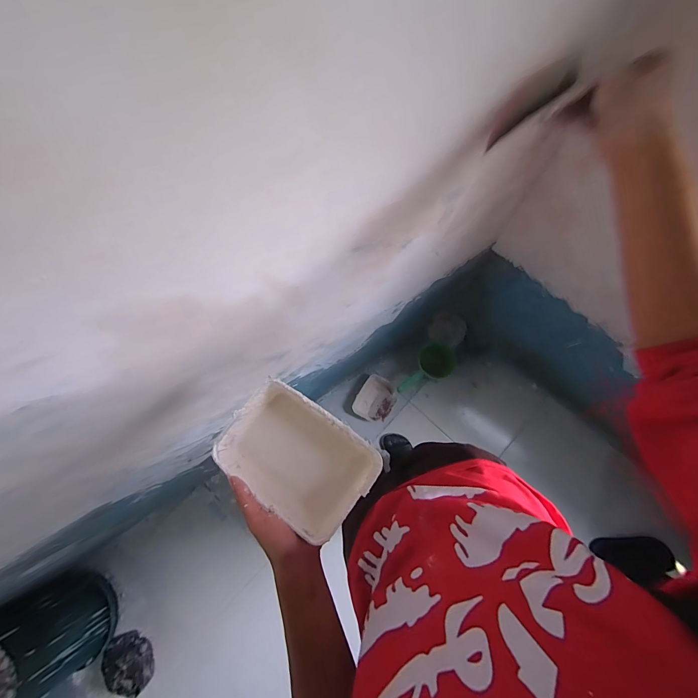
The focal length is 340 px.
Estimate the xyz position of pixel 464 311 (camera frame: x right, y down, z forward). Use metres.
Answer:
(0.450, -0.147, 1.333)

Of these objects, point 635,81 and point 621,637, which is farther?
point 635,81

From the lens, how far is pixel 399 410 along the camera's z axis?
136.1cm

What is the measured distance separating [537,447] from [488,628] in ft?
4.197

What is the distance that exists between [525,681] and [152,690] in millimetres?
1690

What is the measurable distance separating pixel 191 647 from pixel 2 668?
0.612m

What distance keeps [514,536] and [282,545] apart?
0.230 m

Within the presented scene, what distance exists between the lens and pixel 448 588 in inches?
12.37

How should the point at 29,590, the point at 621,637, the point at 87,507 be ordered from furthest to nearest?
1. the point at 29,590
2. the point at 87,507
3. the point at 621,637

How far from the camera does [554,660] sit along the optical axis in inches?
8.01

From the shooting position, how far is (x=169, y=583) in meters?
1.368

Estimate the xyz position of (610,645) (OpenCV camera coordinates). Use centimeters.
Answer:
(14.8, 16.8, 19.4)

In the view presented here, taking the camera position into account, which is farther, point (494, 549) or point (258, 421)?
point (258, 421)

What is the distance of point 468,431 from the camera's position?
4.671 ft

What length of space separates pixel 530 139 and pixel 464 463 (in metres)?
0.471

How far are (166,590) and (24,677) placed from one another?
0.441 meters

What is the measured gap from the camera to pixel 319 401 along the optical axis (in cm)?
136.6

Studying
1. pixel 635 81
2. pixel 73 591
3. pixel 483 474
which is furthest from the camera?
pixel 73 591

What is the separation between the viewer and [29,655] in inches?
38.98

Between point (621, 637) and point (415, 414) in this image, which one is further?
point (415, 414)

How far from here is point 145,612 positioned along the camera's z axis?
4.272 ft

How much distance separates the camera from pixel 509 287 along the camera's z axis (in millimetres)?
996

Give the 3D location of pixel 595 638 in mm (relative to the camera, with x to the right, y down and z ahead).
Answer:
(144, 170, 201)
